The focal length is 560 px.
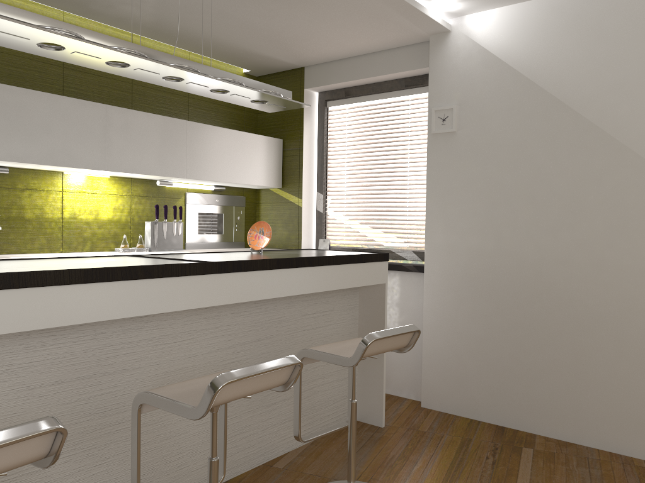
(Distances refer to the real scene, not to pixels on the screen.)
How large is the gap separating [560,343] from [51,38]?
3157 mm

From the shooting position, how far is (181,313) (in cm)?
257

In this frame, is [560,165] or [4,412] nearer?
[4,412]

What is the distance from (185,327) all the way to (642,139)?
2697 millimetres

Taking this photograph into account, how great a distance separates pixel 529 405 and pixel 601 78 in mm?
2056

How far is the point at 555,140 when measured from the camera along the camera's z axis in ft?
11.3

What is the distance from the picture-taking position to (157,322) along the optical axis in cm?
247

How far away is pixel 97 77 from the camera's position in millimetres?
3923

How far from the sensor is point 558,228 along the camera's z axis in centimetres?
345

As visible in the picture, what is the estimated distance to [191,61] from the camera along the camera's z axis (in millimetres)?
2663

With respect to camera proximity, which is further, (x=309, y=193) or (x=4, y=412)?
(x=309, y=193)

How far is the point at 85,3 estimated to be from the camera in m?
3.49

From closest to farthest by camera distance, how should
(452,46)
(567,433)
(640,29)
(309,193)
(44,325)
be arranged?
(44,325)
(640,29)
(567,433)
(452,46)
(309,193)

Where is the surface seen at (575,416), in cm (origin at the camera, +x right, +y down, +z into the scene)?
(154, 107, 340)

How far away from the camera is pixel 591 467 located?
10.1ft

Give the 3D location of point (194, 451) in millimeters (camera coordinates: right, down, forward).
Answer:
(-609, 998, 2654)

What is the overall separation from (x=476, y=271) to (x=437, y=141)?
0.95m

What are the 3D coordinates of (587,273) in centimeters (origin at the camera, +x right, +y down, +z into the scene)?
(159, 19, 335)

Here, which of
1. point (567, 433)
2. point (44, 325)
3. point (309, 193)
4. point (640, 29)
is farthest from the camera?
point (309, 193)

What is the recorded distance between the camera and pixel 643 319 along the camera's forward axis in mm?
3171

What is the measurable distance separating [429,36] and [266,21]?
116 cm

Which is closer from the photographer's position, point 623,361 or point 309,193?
point 623,361

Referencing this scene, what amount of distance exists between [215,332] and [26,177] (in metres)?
1.81
